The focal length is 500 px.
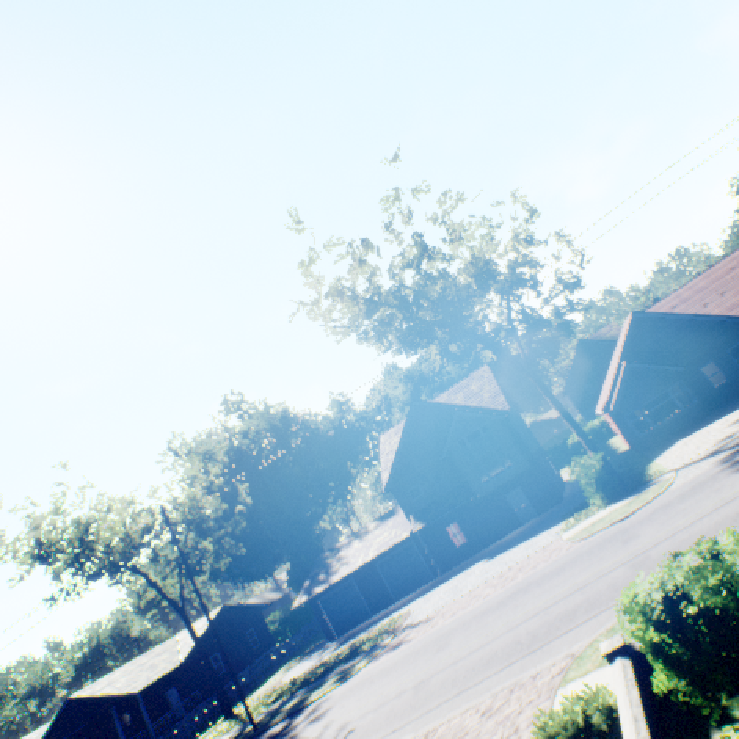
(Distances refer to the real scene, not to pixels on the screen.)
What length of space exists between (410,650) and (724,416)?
20.4 metres

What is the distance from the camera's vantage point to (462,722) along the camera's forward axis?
40.9ft

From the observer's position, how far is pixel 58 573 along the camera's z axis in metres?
36.7

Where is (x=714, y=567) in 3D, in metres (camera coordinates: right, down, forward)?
(5.30, 3.02, 7.48)

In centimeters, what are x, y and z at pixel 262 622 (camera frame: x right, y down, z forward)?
(-1012, 2443, 5184)

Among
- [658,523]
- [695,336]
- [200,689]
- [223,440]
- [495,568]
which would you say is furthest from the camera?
[223,440]

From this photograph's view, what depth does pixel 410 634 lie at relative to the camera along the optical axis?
2447 centimetres

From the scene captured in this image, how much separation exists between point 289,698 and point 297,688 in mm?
2240

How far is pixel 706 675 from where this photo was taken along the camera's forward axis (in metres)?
7.15

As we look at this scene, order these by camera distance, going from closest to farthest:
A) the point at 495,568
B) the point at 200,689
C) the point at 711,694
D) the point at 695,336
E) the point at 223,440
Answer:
the point at 711,694 < the point at 495,568 < the point at 695,336 < the point at 200,689 < the point at 223,440

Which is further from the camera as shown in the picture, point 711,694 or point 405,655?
point 405,655

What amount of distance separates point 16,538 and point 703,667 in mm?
40517

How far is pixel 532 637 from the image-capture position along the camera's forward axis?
47.8ft

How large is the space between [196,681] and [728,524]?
42.6m

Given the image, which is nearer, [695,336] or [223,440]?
[695,336]

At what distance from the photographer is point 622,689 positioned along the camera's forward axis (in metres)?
7.81

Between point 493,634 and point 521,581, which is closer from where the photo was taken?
point 493,634

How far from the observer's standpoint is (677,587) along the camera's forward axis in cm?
809

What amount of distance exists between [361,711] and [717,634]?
14.7m

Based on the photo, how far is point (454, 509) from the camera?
3454 cm

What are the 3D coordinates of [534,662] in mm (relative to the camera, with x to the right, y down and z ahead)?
(4236, 7416, 12978)

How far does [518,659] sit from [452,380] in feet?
196

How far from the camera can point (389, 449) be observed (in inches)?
1623
